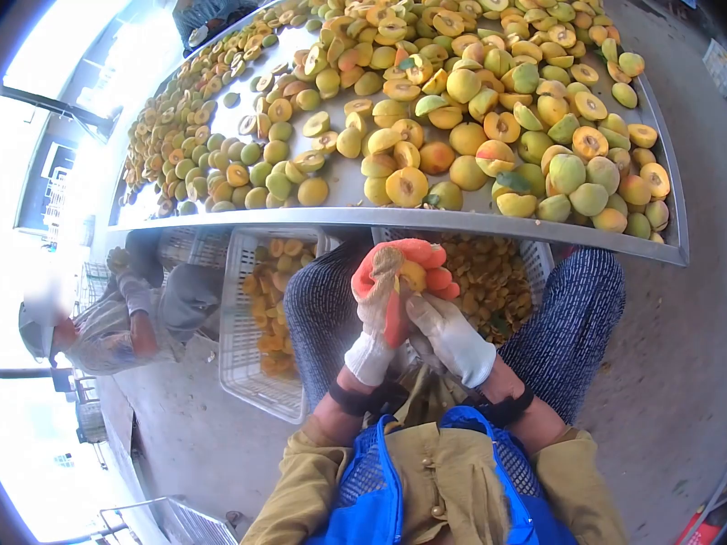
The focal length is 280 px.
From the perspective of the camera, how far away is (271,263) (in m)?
0.91

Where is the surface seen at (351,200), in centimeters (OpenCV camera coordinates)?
(-2.1, -12.8, 48.2)

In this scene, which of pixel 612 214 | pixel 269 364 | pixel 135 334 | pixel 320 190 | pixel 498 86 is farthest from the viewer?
pixel 269 364

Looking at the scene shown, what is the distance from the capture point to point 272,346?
89.6 centimetres

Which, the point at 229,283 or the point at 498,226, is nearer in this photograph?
the point at 498,226

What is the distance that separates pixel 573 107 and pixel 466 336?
1.386 ft

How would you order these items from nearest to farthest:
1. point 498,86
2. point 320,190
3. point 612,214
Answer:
point 612,214
point 498,86
point 320,190

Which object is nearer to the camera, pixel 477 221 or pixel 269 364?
pixel 477 221

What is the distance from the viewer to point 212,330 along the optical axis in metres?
1.14

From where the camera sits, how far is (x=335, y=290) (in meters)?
0.44

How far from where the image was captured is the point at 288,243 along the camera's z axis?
0.83m

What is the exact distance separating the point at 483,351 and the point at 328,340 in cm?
23.8

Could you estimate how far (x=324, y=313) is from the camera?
0.42 m

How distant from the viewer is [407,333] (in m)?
0.33

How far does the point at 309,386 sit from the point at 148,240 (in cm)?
104.7

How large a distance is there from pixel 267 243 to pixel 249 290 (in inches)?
6.72

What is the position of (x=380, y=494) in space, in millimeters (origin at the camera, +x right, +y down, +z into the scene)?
(13, 205, 198)

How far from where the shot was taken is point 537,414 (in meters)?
0.26

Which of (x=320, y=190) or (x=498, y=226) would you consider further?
(x=320, y=190)

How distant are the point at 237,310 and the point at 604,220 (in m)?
0.94

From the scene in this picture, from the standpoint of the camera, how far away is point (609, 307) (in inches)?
9.26

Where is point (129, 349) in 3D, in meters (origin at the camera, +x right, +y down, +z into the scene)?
(-0.678, 0.212, 0.566)

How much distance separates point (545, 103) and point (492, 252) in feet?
1.47
